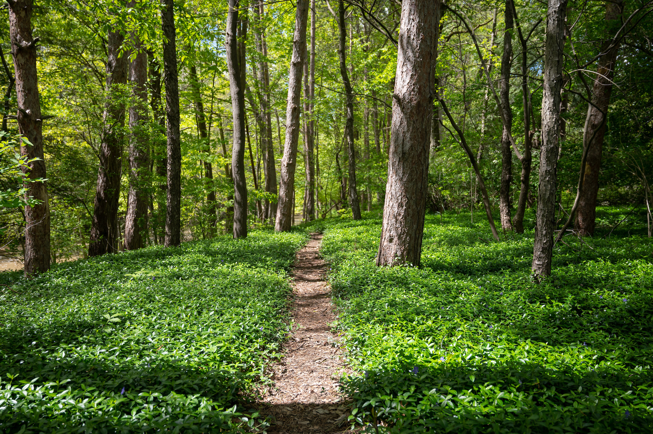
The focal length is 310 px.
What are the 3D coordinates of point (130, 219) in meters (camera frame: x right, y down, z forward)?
(-7.02, 0.11, 11.26)

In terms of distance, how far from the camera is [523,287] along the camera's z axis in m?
4.86

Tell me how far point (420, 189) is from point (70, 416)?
5.68 metres

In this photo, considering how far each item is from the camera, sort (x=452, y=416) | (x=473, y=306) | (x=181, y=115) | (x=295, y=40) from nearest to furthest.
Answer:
(x=452, y=416)
(x=473, y=306)
(x=295, y=40)
(x=181, y=115)

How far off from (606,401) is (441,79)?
460 inches

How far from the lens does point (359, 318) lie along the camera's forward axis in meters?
4.29

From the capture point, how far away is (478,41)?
2052cm

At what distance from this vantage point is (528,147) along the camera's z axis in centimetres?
809

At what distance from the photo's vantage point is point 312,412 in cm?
308

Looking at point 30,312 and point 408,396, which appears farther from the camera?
point 30,312

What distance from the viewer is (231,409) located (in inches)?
98.8

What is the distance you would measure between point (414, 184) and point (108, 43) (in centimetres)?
1139

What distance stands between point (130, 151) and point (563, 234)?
45.6 feet

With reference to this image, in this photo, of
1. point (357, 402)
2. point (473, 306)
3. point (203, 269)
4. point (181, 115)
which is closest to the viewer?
point (357, 402)

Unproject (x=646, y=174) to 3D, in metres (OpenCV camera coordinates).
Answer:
(10.88, -1.46, 10.70)

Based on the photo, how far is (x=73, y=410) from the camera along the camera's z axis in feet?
7.72

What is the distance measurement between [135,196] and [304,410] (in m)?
10.8

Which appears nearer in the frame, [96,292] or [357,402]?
[357,402]

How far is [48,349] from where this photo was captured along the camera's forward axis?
10.7 ft

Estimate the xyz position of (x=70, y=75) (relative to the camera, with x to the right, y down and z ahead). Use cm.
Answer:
(-1050, -582, 1289)

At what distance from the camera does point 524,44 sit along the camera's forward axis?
23.9 ft

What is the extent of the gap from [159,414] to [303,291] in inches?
171

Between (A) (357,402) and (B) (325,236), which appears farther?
(B) (325,236)
